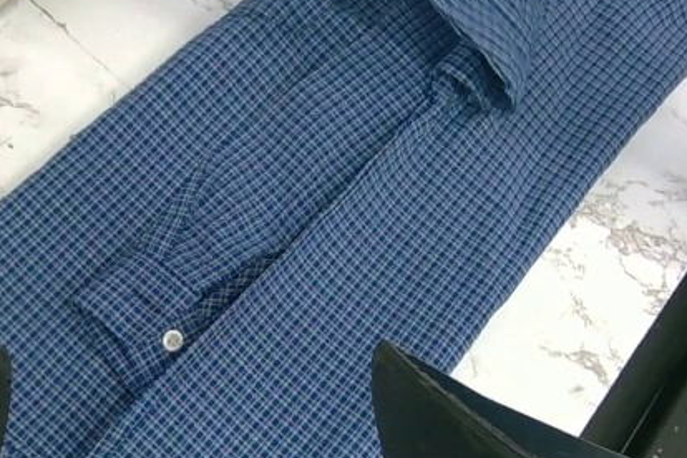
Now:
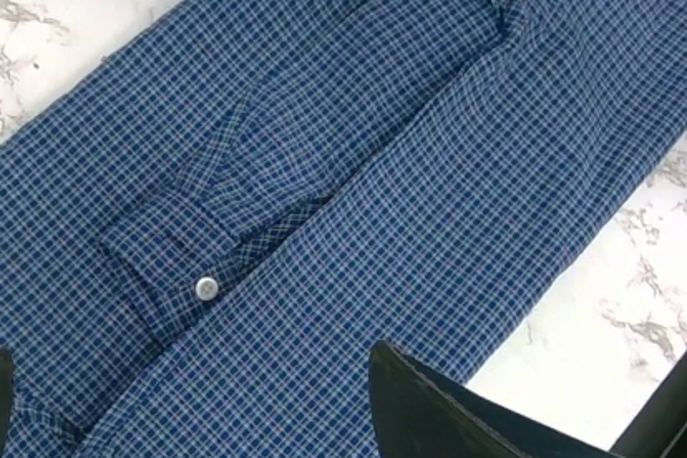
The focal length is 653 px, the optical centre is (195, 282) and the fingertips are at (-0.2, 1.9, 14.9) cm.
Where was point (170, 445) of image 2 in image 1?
out of view
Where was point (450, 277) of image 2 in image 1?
[396, 319]
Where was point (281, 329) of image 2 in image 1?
[243, 374]
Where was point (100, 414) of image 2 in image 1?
out of view
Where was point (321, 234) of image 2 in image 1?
[275, 286]
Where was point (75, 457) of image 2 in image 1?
out of view
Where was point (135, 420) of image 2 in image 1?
out of view
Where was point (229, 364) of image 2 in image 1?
[197, 409]
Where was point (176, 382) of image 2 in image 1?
[148, 428]
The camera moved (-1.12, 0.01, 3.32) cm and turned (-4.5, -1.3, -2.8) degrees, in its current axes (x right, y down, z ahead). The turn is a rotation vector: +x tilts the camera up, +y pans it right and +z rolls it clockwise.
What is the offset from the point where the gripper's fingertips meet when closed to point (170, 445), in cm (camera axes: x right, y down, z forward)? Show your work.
In image 1: out of view, so can't triangulate
Depth by eye ≈ 32.9 cm
Right of the camera = (x - centre x) * depth / focal length = (170 - 195) * 32.9 / 653 = -1.3 cm
Down from the camera = (y - centre y) * depth / focal length = (445 - 282) * 32.9 / 653 = 8.2 cm
Offset = (right, down, depth) - fingertips = (-1.3, 8.2, 32.9) - (-0.2, 1.9, 14.9) = (-1.1, 6.3, 18.0) cm
Would the fingertips close on that exact spot? no
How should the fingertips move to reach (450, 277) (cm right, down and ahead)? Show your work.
In image 1: (396, 319)
Lens distortion: small
Without the rotation = (396, 319) rotated by (4.5, 1.3, 2.8) degrees = (411, 278)
Disparity in x = 411 - 450 = -39 px
Pixels from centre = 411 - 195 = 216 px
Depth = (focal length * move right - pixels from centre * move ahead) / disparity = (653 * (-1.12) - 216 * 3.32) / (-39) = (-731.36 - 717.12) / (-39) = -1448.48 / (-39) = 37.1 cm
Right of the camera ≈ 14.7 cm
Down from the camera ≈ -0.3 cm
Offset = (right, down, depth) - fingertips = (14.7, -0.3, 37.1) - (-0.2, 1.9, 14.9) = (14.9, -2.2, 22.2) cm
Would the fingertips close on that exact spot? no
